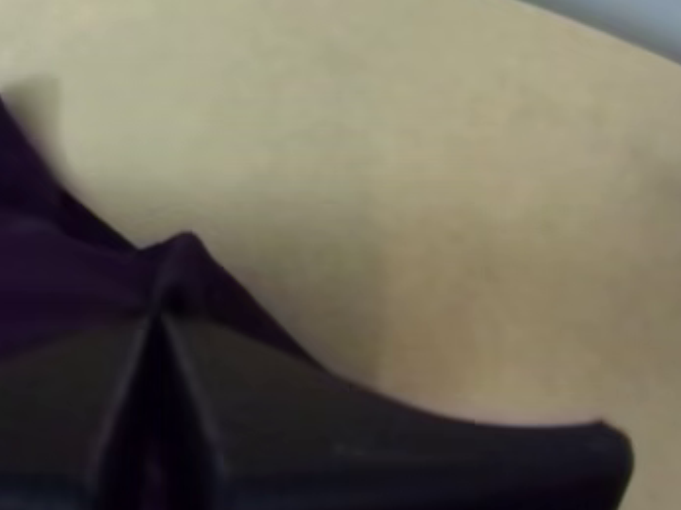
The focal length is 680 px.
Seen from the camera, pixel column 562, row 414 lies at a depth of 0.17 m.
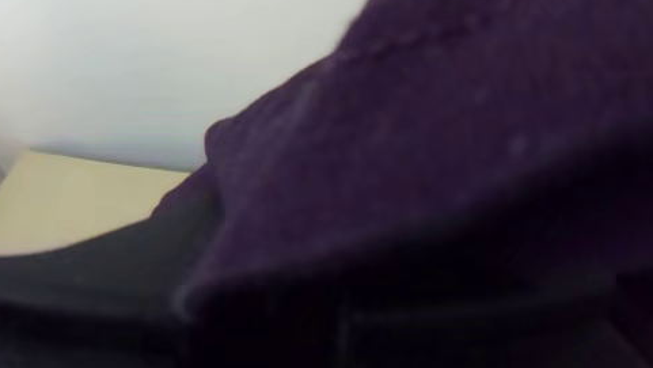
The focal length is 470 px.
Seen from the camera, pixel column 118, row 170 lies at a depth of 0.80 m.
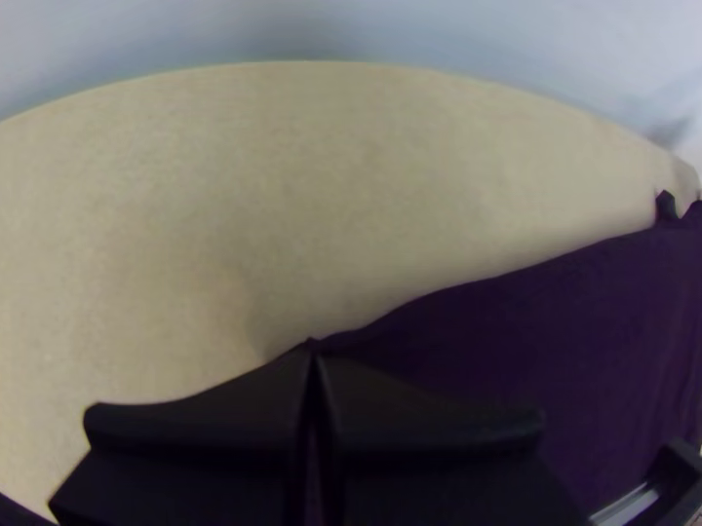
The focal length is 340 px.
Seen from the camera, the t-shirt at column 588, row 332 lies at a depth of 0.19 m.
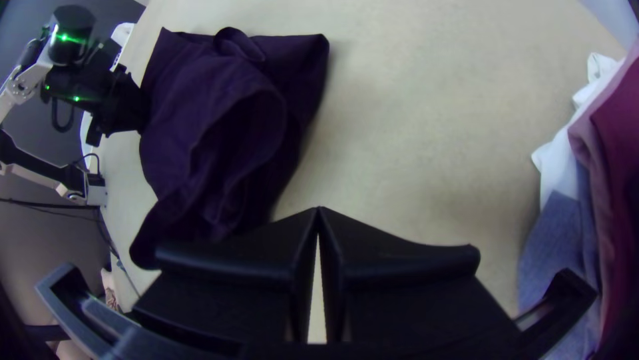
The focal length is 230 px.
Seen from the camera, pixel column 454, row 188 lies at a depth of 0.14 m.
